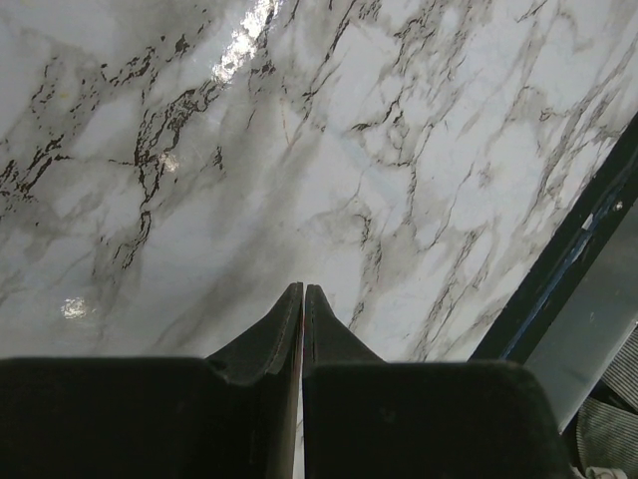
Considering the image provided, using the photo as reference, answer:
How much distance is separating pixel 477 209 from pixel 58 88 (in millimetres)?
220

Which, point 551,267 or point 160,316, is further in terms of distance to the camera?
point 551,267

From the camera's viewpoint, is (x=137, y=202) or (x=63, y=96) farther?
(x=137, y=202)

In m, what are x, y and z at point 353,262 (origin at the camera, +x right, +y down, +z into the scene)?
(0.016, 0.009, 0.197)

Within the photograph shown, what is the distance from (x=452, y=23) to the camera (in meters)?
0.17

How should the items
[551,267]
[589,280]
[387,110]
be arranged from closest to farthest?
[387,110]
[551,267]
[589,280]

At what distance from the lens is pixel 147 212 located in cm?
12.8

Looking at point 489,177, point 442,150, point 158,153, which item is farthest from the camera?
point 489,177

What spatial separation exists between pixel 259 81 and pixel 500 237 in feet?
0.70

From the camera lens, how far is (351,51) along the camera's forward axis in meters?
0.15

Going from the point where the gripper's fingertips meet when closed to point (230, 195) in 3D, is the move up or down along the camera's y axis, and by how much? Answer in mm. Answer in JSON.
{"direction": "up", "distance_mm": 37}

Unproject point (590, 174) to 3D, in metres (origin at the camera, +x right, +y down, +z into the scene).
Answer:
(0.227, -0.059, 0.326)

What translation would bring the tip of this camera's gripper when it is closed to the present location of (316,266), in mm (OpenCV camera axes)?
(4, -8, 34)

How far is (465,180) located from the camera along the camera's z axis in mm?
224

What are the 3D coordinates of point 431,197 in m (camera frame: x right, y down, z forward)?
(0.060, -0.026, 0.212)

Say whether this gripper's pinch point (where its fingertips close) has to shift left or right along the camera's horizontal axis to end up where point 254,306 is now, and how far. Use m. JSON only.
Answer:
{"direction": "left", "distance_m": 0.023}

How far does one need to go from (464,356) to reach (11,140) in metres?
0.33

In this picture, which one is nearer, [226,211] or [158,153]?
[158,153]

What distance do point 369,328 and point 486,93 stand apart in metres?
0.14

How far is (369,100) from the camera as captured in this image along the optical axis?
162mm

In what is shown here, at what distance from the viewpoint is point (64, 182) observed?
0.363 ft

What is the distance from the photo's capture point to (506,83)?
0.693 feet

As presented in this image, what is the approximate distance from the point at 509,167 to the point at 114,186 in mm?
226

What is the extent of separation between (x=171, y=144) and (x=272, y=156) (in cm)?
3.7

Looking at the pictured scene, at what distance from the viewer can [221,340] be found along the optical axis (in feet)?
0.55

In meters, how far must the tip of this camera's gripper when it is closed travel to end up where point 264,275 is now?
0.03

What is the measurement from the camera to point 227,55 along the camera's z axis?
12.3 cm
